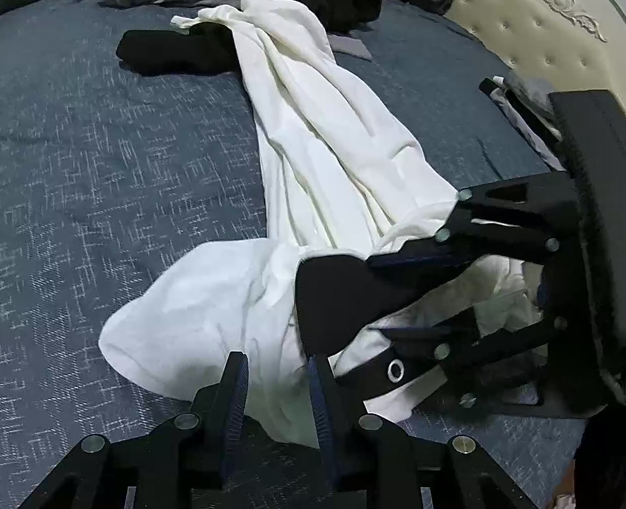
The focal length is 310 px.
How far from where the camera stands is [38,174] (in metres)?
0.158

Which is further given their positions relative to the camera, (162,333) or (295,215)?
(295,215)

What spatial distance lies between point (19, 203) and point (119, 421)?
165 mm

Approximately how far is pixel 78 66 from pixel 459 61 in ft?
2.644

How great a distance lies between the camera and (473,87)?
1.807 feet

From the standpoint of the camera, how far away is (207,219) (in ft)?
0.617

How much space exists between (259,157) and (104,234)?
0.127 meters

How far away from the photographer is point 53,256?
0.139 metres

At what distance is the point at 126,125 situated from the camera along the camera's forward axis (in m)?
0.205

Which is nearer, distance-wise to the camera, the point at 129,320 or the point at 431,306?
the point at 129,320

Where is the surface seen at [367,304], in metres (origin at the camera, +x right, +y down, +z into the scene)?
(0.026, 0.024, 0.148)

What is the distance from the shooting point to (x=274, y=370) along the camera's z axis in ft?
0.462

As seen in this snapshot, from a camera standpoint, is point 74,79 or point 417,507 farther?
point 74,79

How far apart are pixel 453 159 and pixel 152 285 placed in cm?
34.4

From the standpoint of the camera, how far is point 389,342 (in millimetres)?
143

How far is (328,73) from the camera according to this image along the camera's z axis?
0.273 metres

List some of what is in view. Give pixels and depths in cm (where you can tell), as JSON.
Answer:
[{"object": "black panel", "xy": [337, 298], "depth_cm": 14.8}, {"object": "long white garment", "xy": [317, 134], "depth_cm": 24.8}, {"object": "cream tufted headboard", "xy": [530, 23]}, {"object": "blue bedspread", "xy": [21, 185], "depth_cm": 14.9}]

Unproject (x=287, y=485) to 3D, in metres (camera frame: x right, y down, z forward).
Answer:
(-0.009, 0.114, 0.124)
